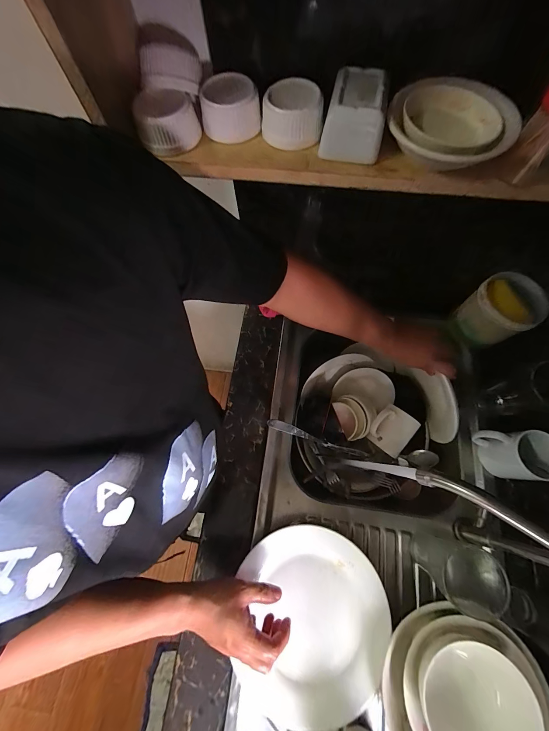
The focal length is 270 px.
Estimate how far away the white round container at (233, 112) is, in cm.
31.1
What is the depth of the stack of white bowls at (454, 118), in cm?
28.0
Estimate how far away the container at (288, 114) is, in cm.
30.4
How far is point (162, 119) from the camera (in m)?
0.284
